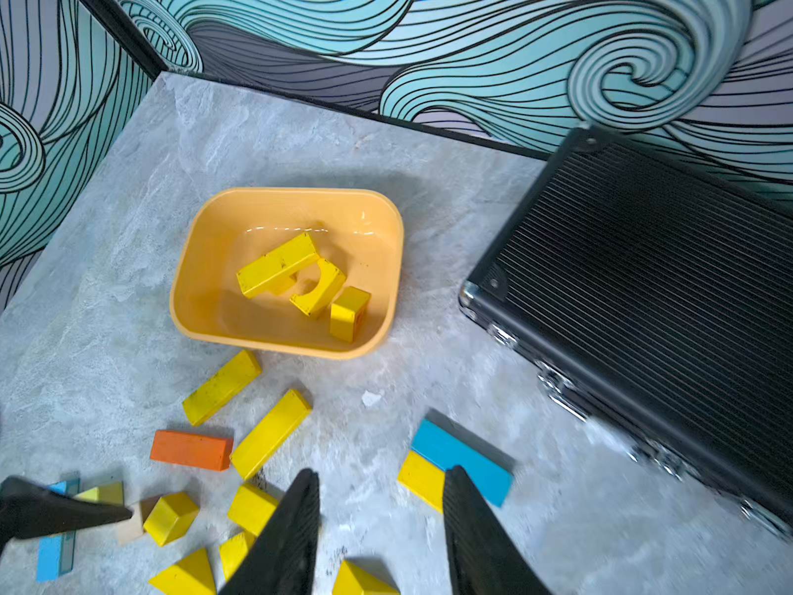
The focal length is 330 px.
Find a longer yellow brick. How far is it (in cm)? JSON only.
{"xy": [276, 426], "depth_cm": 34.2}
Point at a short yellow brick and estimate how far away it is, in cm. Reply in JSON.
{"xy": [253, 505], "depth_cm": 32.2}
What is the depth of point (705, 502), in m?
0.273
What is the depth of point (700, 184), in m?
0.290
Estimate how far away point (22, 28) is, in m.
0.456
